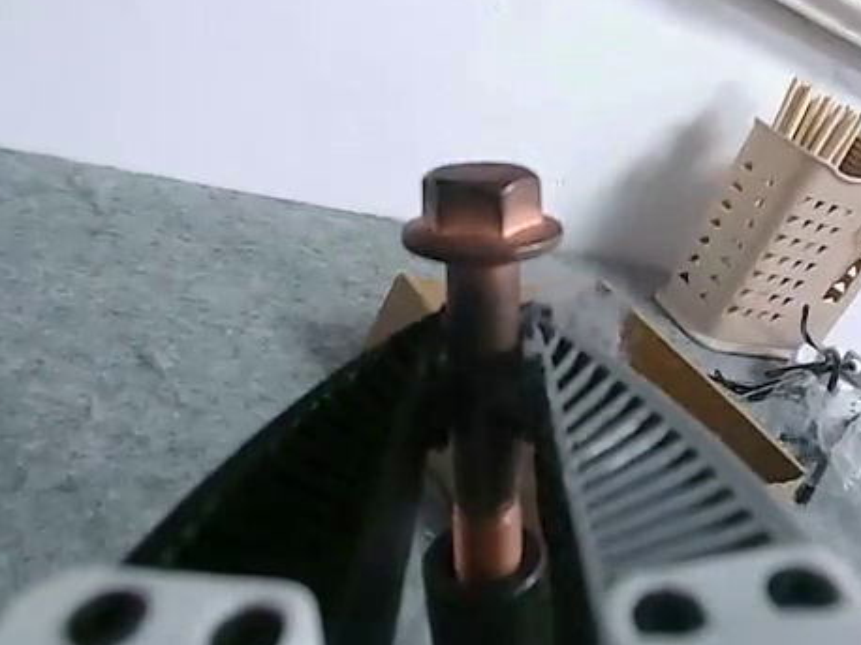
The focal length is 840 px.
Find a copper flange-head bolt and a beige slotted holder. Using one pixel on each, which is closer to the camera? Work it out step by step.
Copper flange-head bolt: pixel (484, 224), depth ≈ 11.6 cm
Beige slotted holder: pixel (794, 220), depth ≈ 61.2 cm
Compare the depths: 11.6 < 61.2
Closer to the camera: copper flange-head bolt
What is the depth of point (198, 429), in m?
0.311
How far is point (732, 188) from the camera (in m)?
0.649
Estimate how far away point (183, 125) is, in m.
0.464
